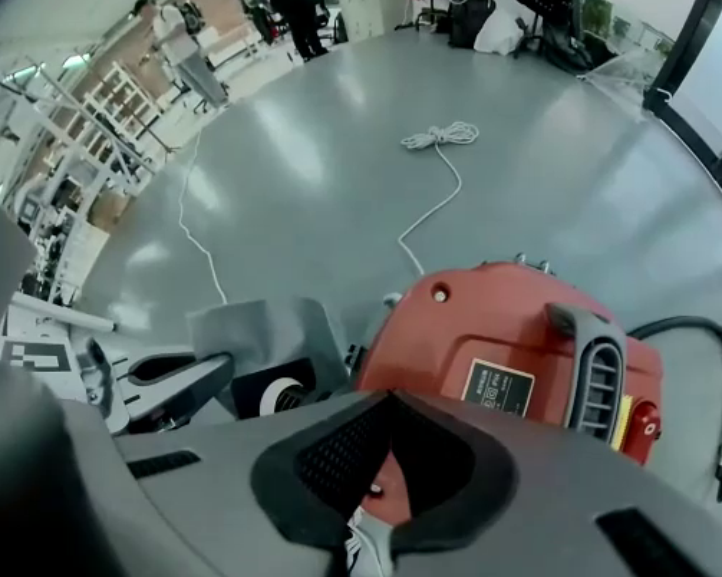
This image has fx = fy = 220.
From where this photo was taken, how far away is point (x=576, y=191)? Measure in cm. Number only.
51.8
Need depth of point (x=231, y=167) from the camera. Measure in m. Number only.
0.975
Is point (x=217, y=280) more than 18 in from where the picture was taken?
Yes
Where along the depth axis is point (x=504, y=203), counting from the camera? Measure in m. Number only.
0.571
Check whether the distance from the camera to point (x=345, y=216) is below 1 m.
Yes
